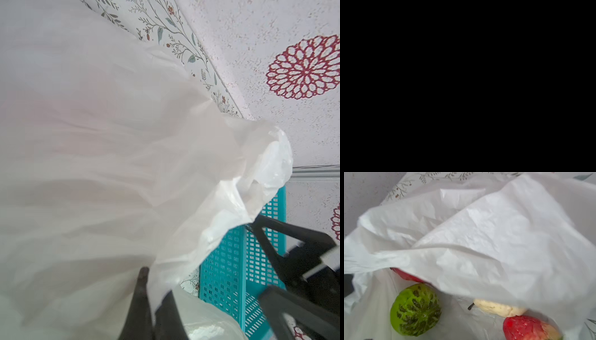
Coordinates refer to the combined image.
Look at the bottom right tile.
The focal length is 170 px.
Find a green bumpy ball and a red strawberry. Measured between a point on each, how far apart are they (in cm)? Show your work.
Green bumpy ball: at (415, 309), depth ≈ 24.1 cm
Red strawberry: at (525, 339), depth ≈ 19.6 cm
Difference across the image ≈ 13.9 cm
Depth difference = 24.1 - 19.6 = 4.5 cm
Total distance = √(difference across the image² + depth difference²) = √(13.9² + 4.5²) = 14.6 cm
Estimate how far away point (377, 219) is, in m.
0.137
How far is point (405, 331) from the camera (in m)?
0.243
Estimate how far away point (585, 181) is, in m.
0.282
